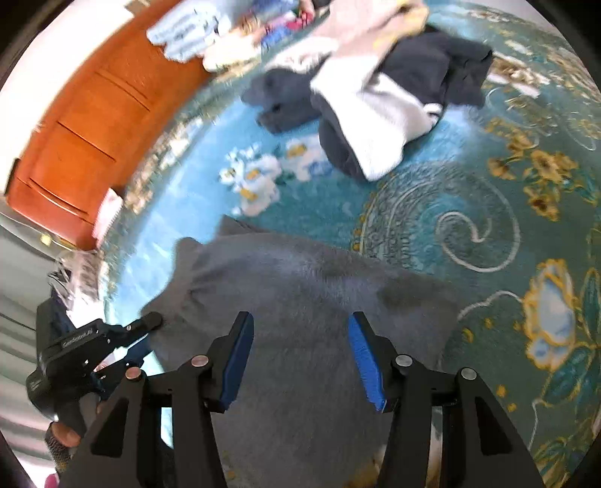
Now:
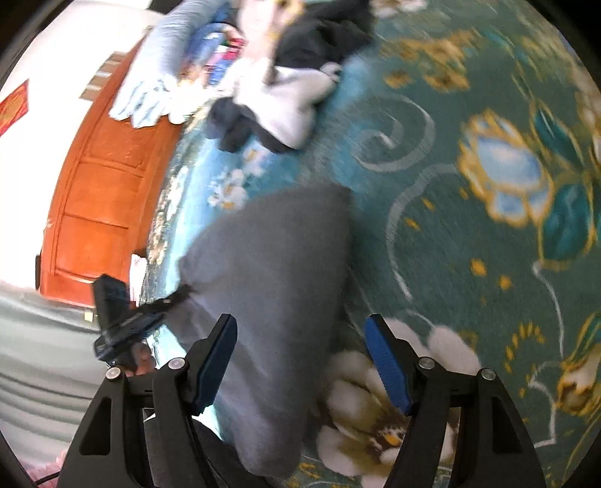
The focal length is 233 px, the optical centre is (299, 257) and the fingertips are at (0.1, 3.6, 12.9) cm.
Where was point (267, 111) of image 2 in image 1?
[354, 120]
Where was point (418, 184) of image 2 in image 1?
[488, 302]
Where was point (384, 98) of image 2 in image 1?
[483, 185]
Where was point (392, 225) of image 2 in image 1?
[451, 328]
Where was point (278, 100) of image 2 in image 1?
[373, 114]
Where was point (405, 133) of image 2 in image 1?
[492, 239]
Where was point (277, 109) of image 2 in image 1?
[368, 124]
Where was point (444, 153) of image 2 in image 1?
[516, 280]
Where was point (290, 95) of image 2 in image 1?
[387, 117]
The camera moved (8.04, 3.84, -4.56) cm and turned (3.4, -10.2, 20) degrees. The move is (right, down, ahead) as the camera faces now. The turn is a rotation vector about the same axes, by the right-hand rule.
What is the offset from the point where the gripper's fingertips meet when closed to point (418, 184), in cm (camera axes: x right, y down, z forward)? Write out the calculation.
Match in image 1: (488, 302)
Lens distortion: too large to triangulate
Depth ≈ 14.9 cm
Right of the camera ≈ 8.8 cm
Down from the camera ≈ -5.4 cm
Offset = (right, down, depth) - fingertips = (8.8, -5.4, 14.9) - (0.1, 3.6, 12.9) = (8.7, -9.0, 2.0) cm
Between the fingers? no
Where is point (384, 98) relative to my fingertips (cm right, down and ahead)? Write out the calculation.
Match in image 1: (483, 185)
Lens distortion: too large to triangulate
Depth ≈ 17.9 cm
Right of the camera ≈ 8.5 cm
Down from the camera ≈ -15.8 cm
Offset = (right, down, depth) - fingertips = (8.5, -15.8, 17.9) - (0.1, 3.6, 12.9) = (8.4, -19.4, 5.0) cm
Between the fingers? no
